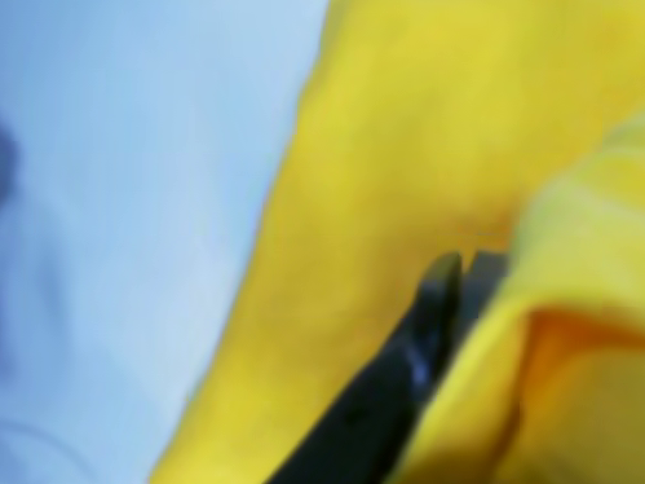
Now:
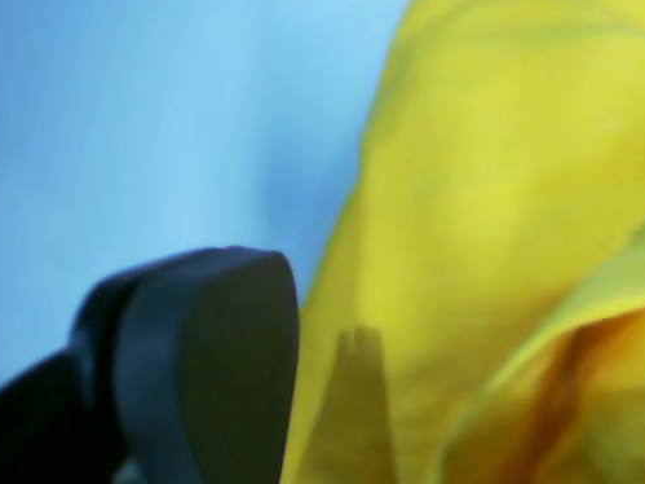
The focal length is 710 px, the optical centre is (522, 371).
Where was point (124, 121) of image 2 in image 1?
[81, 85]
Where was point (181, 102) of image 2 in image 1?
[134, 63]
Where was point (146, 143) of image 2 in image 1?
[104, 106]
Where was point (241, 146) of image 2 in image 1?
[195, 104]
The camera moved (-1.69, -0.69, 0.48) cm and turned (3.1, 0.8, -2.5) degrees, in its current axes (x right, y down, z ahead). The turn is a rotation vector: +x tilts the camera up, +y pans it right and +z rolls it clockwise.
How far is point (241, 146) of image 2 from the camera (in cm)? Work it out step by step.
Same point in image 1: (195, 104)
Lens distortion: small
With the camera's turn undone = (195, 104) rotated by (-3.1, -0.8, 2.5) degrees = (200, 132)
Disparity in x = 200 - 241 = -41 px
Pixels from centre = 200 - 522 = -322 px
Depth = (focal length * move right - pixels from centre * move ahead) / disparity = (710 * (-1.69) - (-322) * 0.48) / (-41) = (-1199.9 - (-154.56)) / (-41) = -1045.34 / (-41) = 25.5 cm
